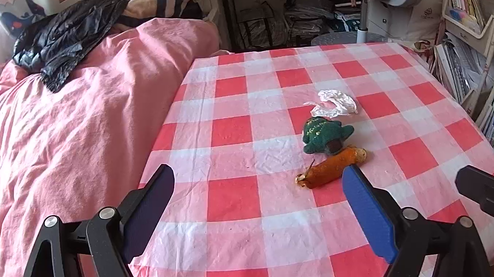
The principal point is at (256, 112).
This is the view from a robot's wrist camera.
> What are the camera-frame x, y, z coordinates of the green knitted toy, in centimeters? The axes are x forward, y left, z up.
(24.5, -7.6, -3.4)
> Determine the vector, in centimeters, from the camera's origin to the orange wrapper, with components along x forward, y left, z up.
(22.3, -7.8, -6.9)
